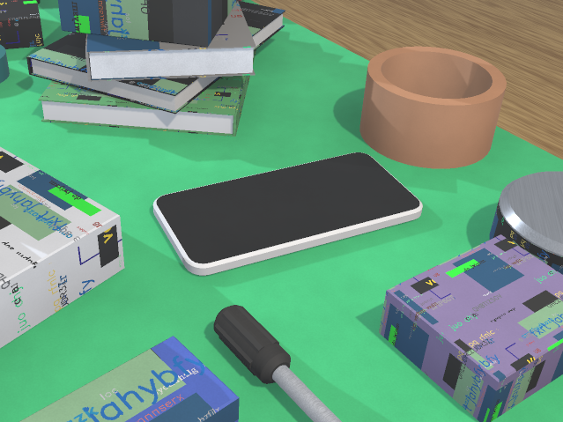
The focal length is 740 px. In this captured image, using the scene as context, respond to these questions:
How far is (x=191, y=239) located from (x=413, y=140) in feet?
0.57

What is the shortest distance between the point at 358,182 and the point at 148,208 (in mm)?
133

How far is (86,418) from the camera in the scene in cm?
27.3

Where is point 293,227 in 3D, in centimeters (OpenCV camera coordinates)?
(0.7, 1.0, 43.0)

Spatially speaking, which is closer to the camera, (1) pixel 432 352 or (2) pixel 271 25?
(1) pixel 432 352

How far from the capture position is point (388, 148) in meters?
0.51

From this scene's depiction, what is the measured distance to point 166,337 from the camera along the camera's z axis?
1.194 feet

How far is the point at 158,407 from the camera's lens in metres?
0.28

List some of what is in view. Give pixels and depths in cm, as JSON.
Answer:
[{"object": "box", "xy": [493, 325], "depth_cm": 34.1}, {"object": "screwdriver", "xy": [270, 362], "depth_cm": 33.3}]

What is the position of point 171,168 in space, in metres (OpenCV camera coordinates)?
(-0.073, -0.028, 0.490)

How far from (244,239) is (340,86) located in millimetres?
229

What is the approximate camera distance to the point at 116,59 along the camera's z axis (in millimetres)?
512

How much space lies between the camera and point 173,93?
50.7 centimetres

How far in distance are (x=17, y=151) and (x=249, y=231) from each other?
0.606ft

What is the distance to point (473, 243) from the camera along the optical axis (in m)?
0.44

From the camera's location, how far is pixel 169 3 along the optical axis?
0.50 metres
